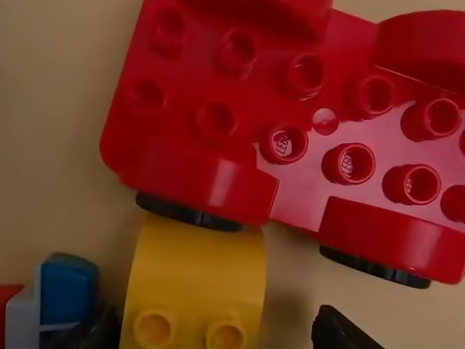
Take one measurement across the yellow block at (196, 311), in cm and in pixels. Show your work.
Real size ≈ 3.0 cm
Edges: (125, 303), (260, 320)
Size in pixels = √((260 − 125)² + (320 − 303)²) = 136 px
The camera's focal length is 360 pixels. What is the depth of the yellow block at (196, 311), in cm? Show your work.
Distance = focal length × real size / size in pixels = 360 × 3.0 / 136 = 7.9 cm
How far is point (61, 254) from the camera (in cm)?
10.2
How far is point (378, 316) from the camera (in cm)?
10.7
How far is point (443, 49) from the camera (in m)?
0.074
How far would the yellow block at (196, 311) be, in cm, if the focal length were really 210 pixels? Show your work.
Distance = focal length × real size / size in pixels = 210 × 3.0 / 136 = 4.6 cm
